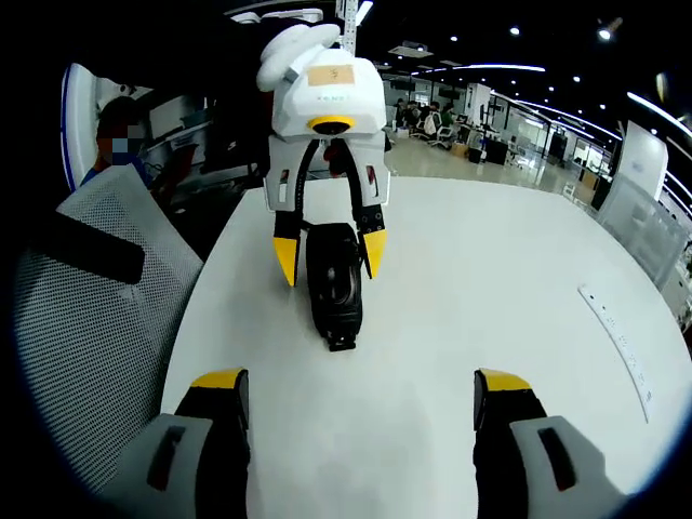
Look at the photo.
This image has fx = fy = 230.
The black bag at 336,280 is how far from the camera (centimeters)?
17.4 cm
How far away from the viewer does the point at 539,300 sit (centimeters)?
23.6 cm
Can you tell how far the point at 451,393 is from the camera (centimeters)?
16.2 cm
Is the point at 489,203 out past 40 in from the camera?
no
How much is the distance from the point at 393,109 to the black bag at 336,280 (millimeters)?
5312 mm
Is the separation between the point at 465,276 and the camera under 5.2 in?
no
